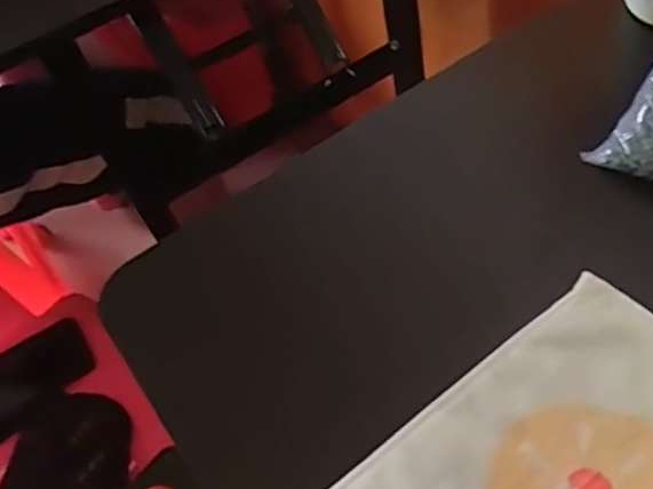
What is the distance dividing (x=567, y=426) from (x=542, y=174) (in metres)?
0.220

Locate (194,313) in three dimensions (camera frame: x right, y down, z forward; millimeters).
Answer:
(-84, 45, 495)

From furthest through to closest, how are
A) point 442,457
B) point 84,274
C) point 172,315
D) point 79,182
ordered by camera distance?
point 84,274, point 79,182, point 172,315, point 442,457

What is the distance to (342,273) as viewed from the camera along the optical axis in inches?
19.98

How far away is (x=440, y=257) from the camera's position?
1.705 feet

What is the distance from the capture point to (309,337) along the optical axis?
52.6cm

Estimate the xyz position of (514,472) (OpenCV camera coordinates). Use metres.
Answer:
(0.087, 0.105, 0.328)

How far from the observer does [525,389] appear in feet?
1.140

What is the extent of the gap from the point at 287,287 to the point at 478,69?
7.77 inches

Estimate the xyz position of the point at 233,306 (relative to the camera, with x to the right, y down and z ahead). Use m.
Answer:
(-0.060, 0.042, 0.501)

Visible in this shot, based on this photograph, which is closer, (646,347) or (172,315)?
(646,347)

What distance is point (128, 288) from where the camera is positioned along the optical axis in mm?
468

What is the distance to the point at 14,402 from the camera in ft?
3.120

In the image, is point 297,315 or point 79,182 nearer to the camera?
point 297,315

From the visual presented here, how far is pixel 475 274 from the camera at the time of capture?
0.528 meters

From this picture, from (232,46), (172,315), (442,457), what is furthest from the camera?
(232,46)

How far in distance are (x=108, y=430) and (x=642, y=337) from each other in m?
0.702

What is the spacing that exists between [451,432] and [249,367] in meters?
0.215

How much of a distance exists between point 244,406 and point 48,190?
0.503 metres

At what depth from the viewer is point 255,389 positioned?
534 mm

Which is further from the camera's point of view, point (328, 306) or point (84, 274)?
point (84, 274)

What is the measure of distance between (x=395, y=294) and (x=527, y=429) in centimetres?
20.1

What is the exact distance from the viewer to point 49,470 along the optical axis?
902 millimetres
